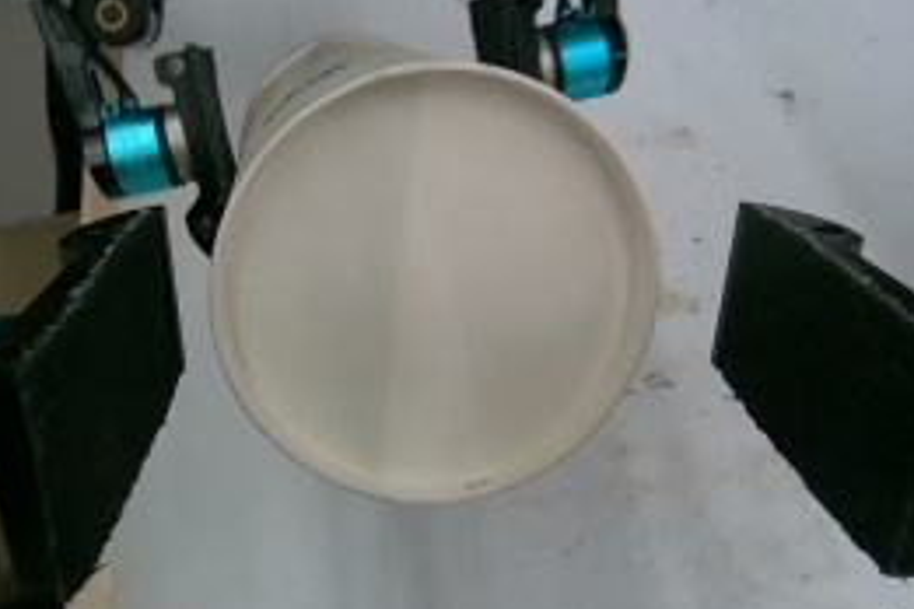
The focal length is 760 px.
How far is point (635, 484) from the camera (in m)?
0.214
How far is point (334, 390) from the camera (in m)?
0.097
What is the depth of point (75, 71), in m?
0.125
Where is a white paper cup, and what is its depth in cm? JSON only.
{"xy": [435, 285], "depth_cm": 9.4}
